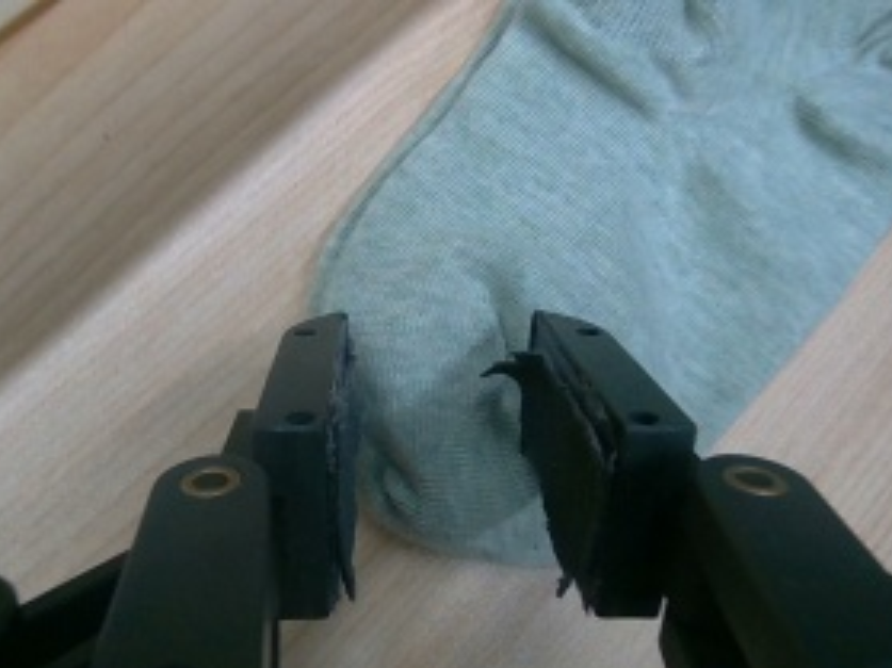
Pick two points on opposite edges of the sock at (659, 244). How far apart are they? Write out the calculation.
Physical size ~ 8.3 cm
Edge pixels: (452, 85), (794, 348)
Apparent size = sqrt((794 - 452)**2 + (348 - 85)**2) = 431 px
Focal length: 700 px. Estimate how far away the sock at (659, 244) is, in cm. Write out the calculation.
Distance = focal length * physical size / apparent size = 700 * 8.3 / 431 = 13.5 cm
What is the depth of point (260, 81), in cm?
12.5
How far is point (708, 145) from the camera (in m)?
0.131
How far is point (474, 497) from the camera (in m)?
0.104
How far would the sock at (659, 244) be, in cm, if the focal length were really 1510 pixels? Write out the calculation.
Distance = focal length * physical size / apparent size = 1510 * 8.3 / 431 = 29.1 cm
